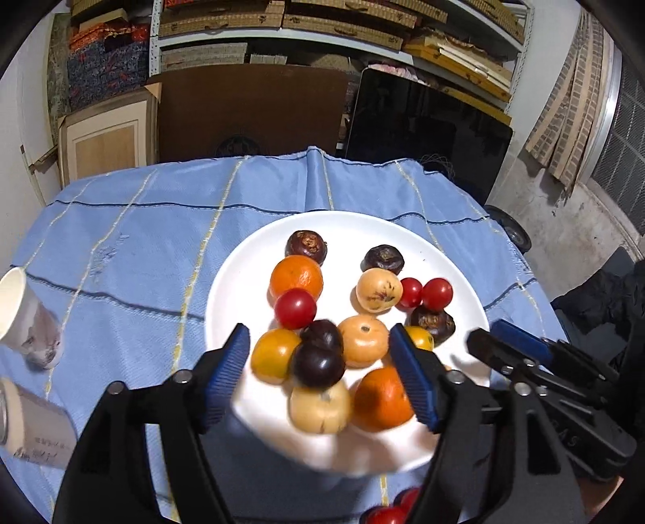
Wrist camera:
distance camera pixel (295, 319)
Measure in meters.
About 0.165 m

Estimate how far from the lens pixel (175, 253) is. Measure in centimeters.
About 24.2 cm

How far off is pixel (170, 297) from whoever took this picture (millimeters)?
About 206 mm

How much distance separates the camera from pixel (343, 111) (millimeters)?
About 956 mm

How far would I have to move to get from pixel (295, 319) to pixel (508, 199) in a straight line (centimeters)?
About 166.5 cm

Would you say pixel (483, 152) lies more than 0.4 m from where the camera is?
Yes

